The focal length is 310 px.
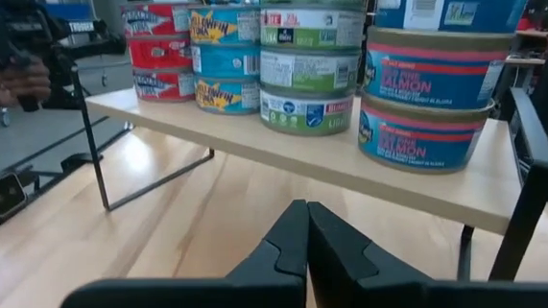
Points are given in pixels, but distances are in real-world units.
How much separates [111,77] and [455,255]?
4595mm

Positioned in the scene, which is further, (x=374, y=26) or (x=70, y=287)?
(x=70, y=287)

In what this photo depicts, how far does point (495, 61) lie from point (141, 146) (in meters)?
0.571

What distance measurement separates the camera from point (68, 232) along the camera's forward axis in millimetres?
363

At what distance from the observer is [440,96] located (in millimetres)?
175

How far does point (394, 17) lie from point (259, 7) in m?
0.132

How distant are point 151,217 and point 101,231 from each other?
57 mm

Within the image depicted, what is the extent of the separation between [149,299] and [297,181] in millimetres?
456

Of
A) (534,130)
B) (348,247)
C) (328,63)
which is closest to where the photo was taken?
(348,247)

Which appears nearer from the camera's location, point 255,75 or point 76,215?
point 255,75

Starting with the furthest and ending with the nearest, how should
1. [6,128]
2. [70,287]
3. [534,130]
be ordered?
[6,128] > [70,287] > [534,130]

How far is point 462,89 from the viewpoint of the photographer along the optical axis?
172 millimetres

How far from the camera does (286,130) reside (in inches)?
10.12

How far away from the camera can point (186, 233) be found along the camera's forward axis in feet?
1.195

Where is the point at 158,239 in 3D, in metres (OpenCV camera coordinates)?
(-0.132, 0.098, 0.354)

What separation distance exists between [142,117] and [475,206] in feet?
0.903

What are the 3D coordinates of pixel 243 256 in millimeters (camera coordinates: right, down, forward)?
(-33, 111, 332)

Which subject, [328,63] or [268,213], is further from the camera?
[268,213]

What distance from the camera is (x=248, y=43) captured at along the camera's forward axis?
0.277m

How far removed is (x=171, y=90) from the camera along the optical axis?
13.07 inches

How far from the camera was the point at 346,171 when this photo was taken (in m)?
0.200

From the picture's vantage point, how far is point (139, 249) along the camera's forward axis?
0.337 m

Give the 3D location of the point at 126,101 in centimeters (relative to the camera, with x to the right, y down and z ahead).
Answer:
(-16.0, -5.7, 33.8)
